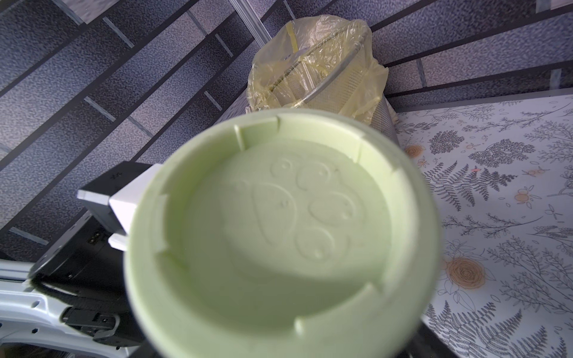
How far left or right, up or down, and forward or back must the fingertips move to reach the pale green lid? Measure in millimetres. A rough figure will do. right by 6, then up by 59, then forward by 2
